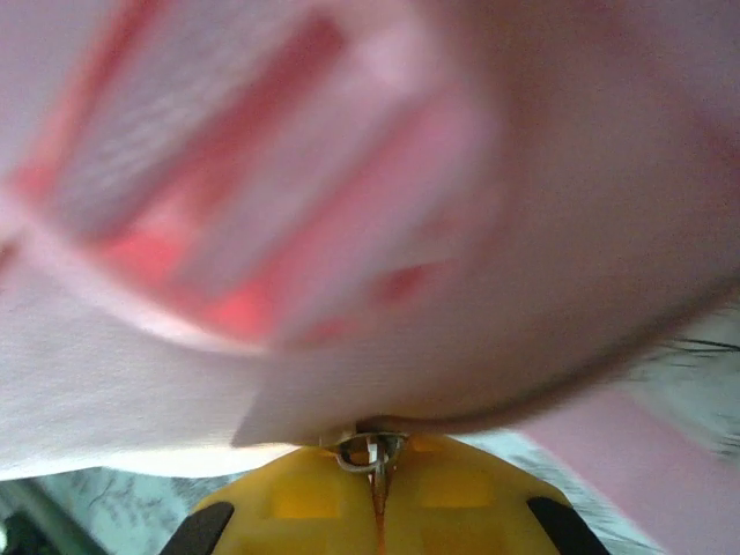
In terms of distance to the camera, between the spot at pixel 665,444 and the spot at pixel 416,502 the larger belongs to the spot at pixel 665,444.
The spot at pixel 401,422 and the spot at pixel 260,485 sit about 32mm from each other.
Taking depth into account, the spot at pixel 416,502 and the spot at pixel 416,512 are 2mm apart.
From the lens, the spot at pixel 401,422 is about 90mm away.
